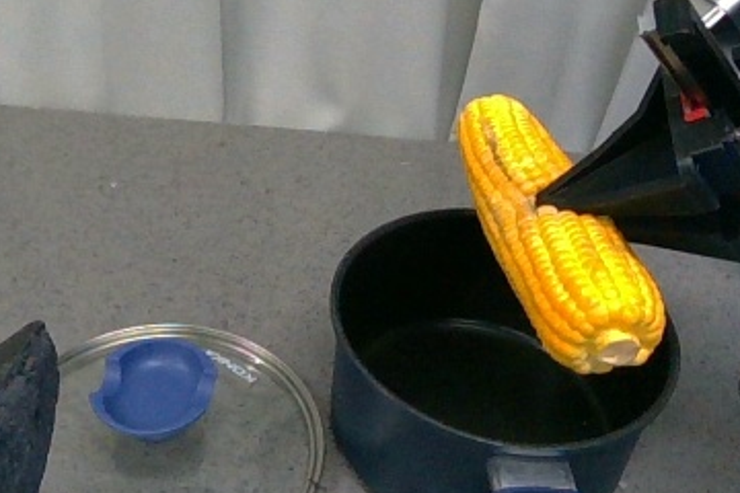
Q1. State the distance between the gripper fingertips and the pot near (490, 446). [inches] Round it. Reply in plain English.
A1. Distance from the claw tips to the pot near (490, 446) is estimated at 10 inches.

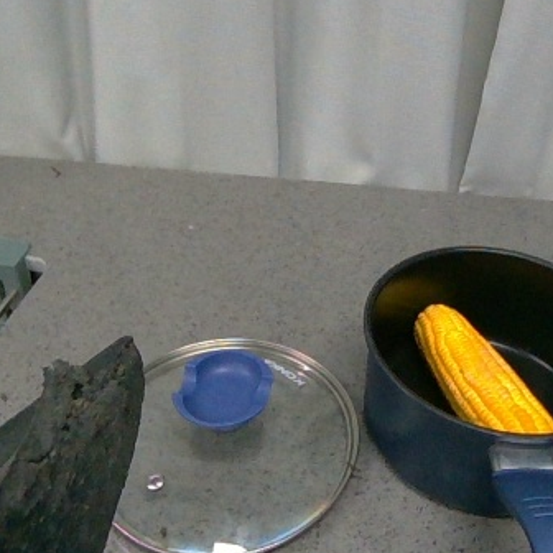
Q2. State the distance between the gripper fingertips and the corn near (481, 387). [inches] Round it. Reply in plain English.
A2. Distance from the claw tips to the corn near (481, 387) is estimated at 12 inches.

